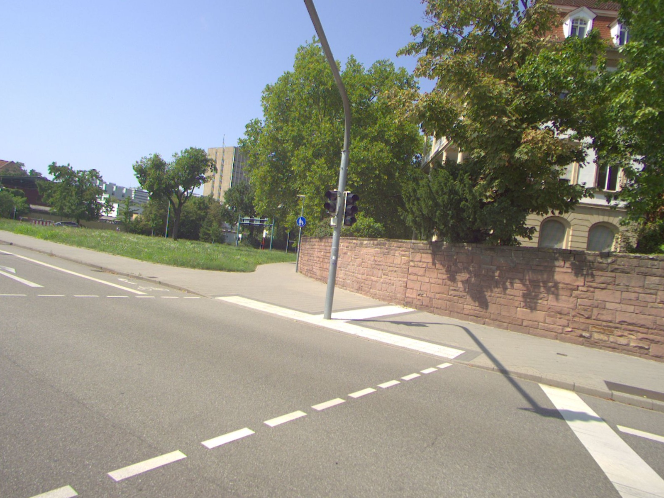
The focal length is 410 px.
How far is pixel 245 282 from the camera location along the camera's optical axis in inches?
622

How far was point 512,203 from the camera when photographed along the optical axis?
12.7m

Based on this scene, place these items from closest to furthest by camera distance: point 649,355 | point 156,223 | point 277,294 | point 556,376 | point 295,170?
1. point 556,376
2. point 649,355
3. point 277,294
4. point 295,170
5. point 156,223

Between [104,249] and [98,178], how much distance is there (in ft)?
215

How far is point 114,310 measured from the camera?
7762 millimetres

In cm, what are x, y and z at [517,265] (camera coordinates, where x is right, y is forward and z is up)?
(525, 1171, -45)

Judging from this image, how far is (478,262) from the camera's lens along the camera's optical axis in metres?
12.6

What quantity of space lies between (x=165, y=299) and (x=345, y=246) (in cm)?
963

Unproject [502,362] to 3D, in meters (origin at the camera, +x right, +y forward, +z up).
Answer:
(3.20, 7.70, -2.06)

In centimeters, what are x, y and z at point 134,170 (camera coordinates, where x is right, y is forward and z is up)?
(-2203, 4554, 841)

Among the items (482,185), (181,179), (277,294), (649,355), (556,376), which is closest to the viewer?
(556,376)

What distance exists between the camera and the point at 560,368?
7.69m

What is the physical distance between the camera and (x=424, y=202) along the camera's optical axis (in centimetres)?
1201

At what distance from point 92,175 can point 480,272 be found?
271ft

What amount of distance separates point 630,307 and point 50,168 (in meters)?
86.4

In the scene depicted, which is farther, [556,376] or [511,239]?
[511,239]

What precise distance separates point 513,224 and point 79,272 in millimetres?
13651

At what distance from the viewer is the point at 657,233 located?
13.7m

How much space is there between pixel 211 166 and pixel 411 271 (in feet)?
121

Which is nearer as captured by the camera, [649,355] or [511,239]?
[649,355]

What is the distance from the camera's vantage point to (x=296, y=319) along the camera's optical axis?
32.4ft

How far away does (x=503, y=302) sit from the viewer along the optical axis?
39.1ft
